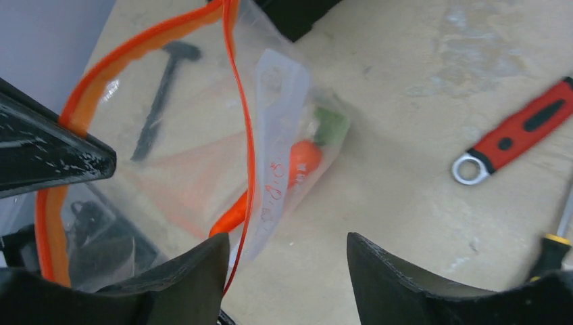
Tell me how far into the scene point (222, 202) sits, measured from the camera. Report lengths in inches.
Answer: around 16.4 inches
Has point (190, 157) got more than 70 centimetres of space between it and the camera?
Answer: no
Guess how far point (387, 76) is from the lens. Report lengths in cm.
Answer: around 34.4 centimetres
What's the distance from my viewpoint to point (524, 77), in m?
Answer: around 0.294 metres
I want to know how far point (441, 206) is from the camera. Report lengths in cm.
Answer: around 31.4 centimetres
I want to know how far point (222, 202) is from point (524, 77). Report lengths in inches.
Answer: around 15.0 inches
